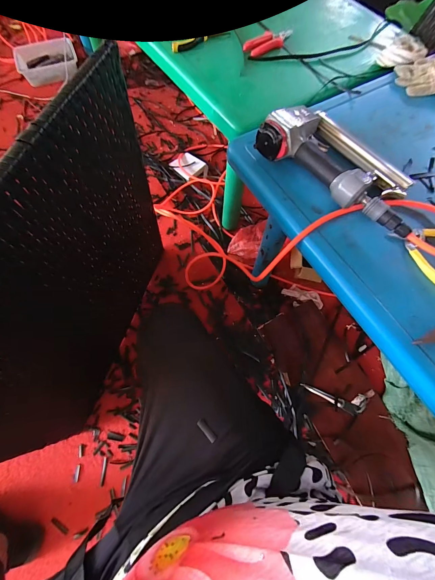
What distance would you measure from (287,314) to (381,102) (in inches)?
23.35

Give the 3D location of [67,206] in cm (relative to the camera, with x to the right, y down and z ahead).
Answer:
(-22.5, -12.6, 39.9)

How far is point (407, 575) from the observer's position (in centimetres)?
14.4

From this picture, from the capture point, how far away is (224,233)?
100.6 centimetres

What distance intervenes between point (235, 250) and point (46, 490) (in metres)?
0.88

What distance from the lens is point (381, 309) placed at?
38.3 cm

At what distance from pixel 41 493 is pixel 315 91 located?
1.20 meters

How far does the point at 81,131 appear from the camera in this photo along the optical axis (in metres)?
0.38

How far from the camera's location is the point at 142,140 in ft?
3.90

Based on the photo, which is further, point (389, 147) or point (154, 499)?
point (389, 147)

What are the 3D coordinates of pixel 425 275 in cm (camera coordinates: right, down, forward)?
(31.7, -2.1, 40.4)

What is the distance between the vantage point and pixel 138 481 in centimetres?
36.3

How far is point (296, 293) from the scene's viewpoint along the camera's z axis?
92.2 cm

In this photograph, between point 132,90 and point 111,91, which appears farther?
point 132,90

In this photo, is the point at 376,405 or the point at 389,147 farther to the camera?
the point at 376,405

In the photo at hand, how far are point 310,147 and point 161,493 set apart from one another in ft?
1.80

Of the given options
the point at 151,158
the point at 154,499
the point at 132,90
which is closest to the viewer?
the point at 154,499

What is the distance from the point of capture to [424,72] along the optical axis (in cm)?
56.8

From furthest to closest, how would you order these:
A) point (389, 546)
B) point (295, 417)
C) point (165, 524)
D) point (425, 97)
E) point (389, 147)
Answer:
1. point (295, 417)
2. point (425, 97)
3. point (389, 147)
4. point (165, 524)
5. point (389, 546)

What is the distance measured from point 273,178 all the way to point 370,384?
70.6cm

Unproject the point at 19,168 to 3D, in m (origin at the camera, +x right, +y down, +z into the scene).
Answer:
(-0.227, -0.139, 0.304)

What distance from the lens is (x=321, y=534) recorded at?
18.5cm

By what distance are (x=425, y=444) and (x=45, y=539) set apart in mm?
1014
